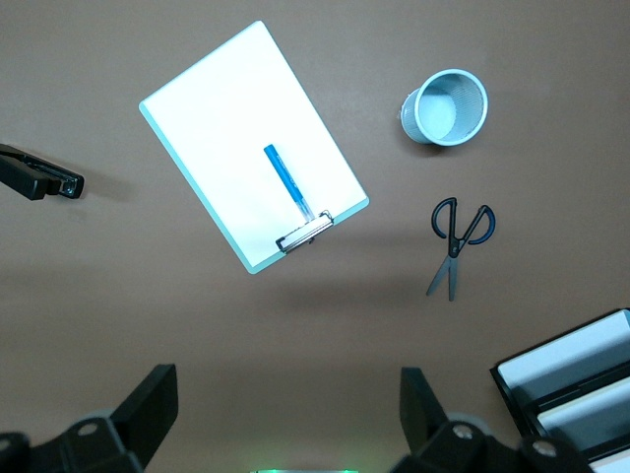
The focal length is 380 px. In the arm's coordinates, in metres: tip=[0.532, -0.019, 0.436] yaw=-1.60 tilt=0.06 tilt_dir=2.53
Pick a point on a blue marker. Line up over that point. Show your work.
Blue marker: pixel (270, 150)
Spot straight below the gripper: (316, 231)
Gap right in the image: about -0.066 m
Gap up in the image: about 0.123 m
Image right, in the arm's axes = (cos(yaw), sin(yaw)) = (cos(-1.60), sin(-1.60)) = (-0.029, -1.000)
Image up, in the arm's axes = (-sin(yaw), cos(yaw)) = (1.000, -0.029)
Move = gap right * image right + gap up * image up = -0.066 * (-0.029, -1.000) + 0.123 * (1.000, -0.029) = (0.125, 0.062) m
New position = tip + move = (0.532, -0.019) + (0.125, 0.062) = (0.657, 0.043) m
Length of the move = sqrt(0.125^2 + 0.062^2) = 0.140 m
Lined up to begin with (within 0.02 m)? 0.140 >= 0.02, so no
